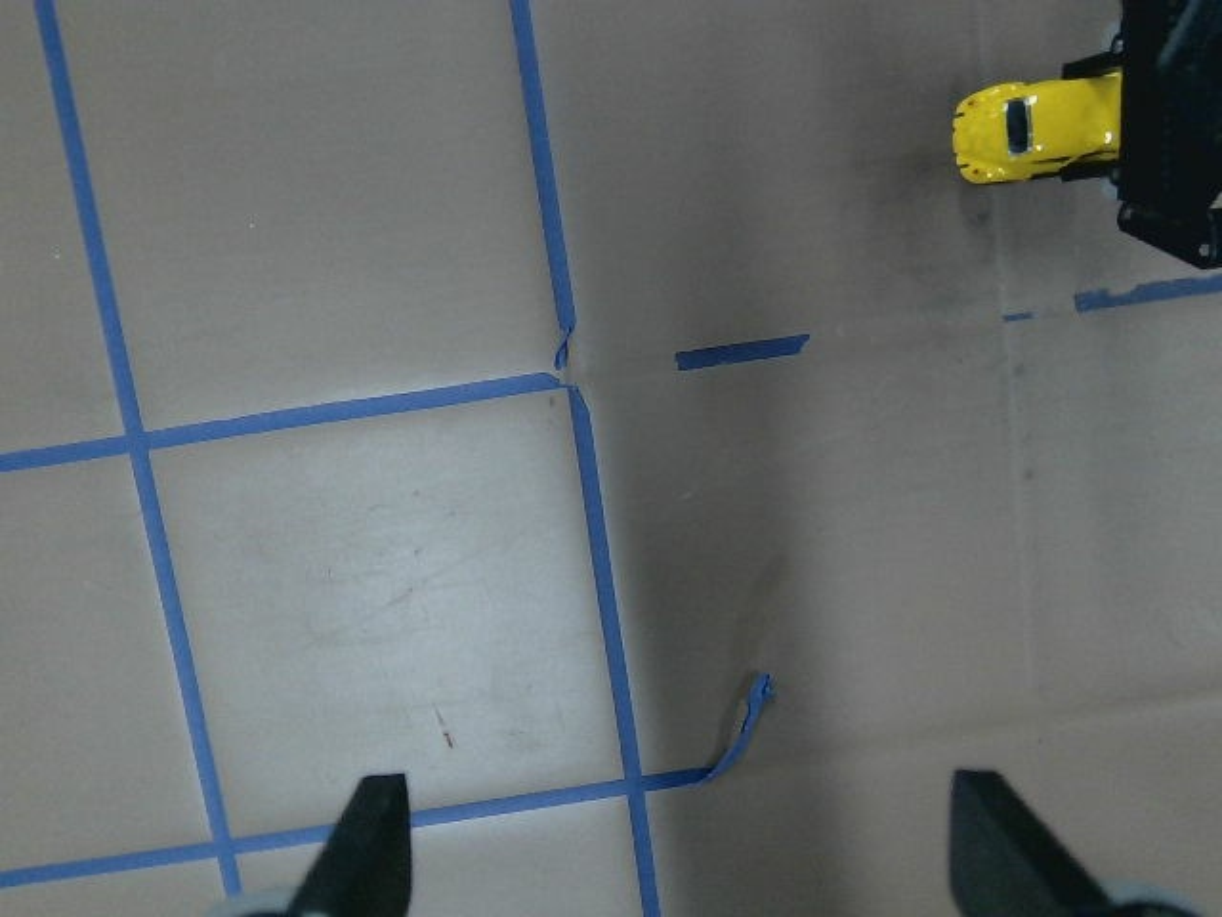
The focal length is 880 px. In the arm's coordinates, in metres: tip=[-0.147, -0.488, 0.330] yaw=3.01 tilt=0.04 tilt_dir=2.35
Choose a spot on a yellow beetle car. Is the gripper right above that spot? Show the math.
Yellow beetle car: pixel (1020, 132)
Where the gripper would land: (620, 486)
Error right in the image ≈ 0.189 m
Error up in the image ≈ 0.176 m
Image right, in the arm's axes = (cos(yaw), sin(yaw)) = (cos(3.01), sin(3.01)) = (-0.991, 0.131)
Image up, in the arm's axes = (-sin(yaw), cos(yaw)) = (-0.131, -0.991)
Move = error right × image right + error up × image up = 0.189 × (-0.991, 0.131) + 0.176 × (-0.131, -0.991) = (-0.210, -0.150) m
Goal = tip + move = (-0.147, -0.488) + (-0.210, -0.150) = (-0.357, -0.638) m
Distance to move = √((-0.210)² + (-0.150)²) = 0.258 m
Lined up (within 0.02 m)? 0.258 ≥ 0.02, so no
